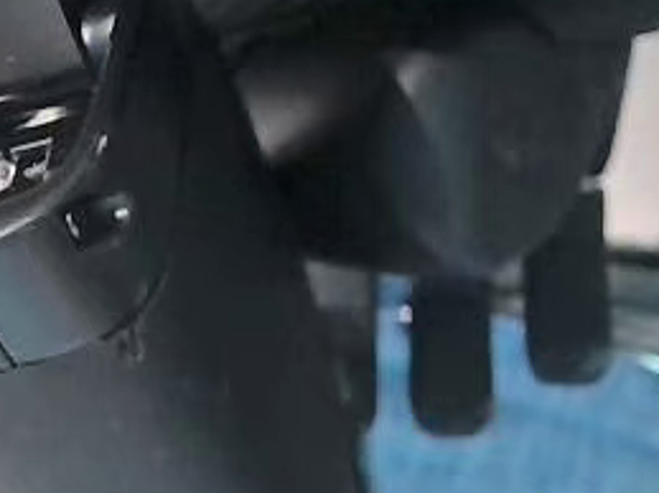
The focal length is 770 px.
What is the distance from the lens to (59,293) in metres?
0.060

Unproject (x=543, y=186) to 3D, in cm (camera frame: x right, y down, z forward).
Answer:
(2.4, -0.7, 8.5)

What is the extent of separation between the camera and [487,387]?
141 millimetres

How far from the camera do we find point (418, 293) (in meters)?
0.140

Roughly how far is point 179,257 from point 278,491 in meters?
0.028

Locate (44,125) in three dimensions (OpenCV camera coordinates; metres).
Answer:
(-0.023, -0.010, 0.065)

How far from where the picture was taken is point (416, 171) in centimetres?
7.8

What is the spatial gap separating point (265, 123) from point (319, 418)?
1.28 inches

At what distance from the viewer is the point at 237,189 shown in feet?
0.236

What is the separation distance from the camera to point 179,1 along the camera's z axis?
0.232 ft

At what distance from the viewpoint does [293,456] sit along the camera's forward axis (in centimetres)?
7.8

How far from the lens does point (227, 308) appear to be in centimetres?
6.9

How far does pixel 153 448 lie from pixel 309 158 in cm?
3.4

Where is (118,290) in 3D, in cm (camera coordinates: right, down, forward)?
(-1.7, 0.4, 6.1)

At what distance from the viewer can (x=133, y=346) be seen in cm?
6.4

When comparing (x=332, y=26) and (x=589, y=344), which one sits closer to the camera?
(x=332, y=26)

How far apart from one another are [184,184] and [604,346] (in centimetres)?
11.1

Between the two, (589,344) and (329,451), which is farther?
(589,344)

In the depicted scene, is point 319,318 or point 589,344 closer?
point 319,318

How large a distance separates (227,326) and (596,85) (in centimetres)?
5.0
